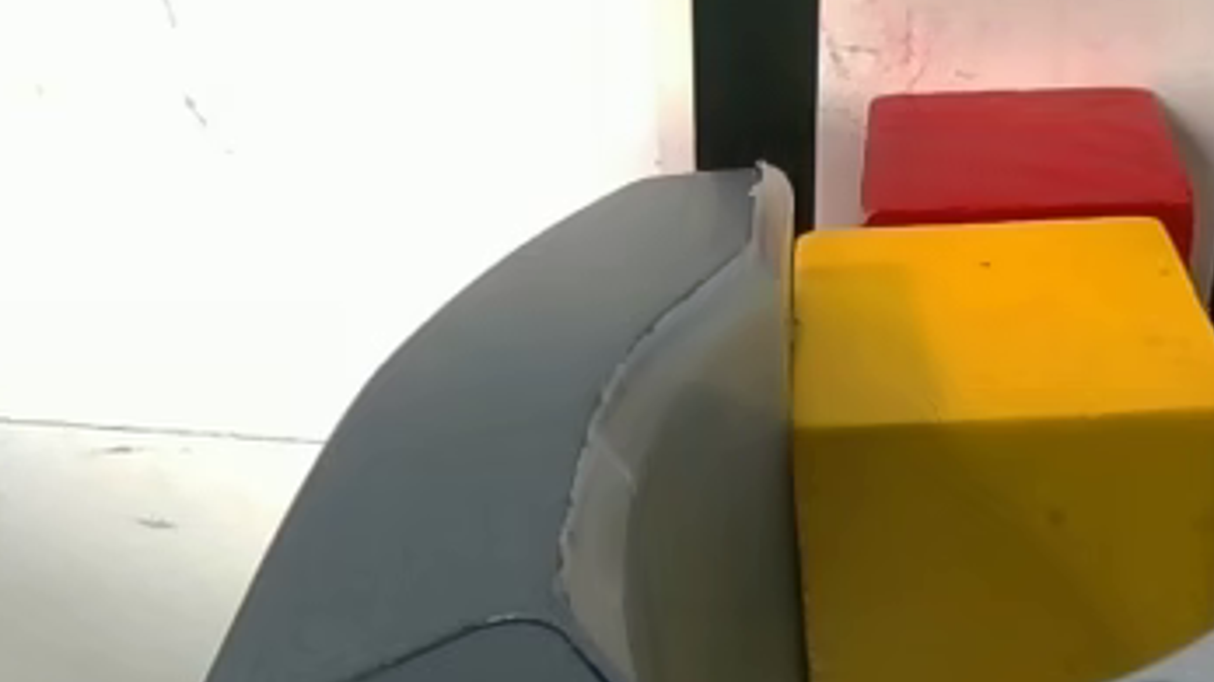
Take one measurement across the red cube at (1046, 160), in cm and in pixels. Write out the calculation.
True size ≈ 4.2 cm
Opposite edges: (865, 143), (1189, 175)
Size in pixels = √((1189 - 865)² + (175 - 143)²) = 326 px
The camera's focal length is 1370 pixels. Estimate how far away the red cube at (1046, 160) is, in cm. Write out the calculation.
Distance from the camera = focal length · true size / size in pixels = 1370 · 4.2 / 326 = 17.7 cm
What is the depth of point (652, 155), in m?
0.205
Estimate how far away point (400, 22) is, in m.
0.198
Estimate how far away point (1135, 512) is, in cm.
12.5
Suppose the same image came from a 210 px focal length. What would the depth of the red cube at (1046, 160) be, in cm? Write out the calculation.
Distance from the camera = focal length · true size / size in pixels = 210 · 4.2 / 326 = 2.7 cm
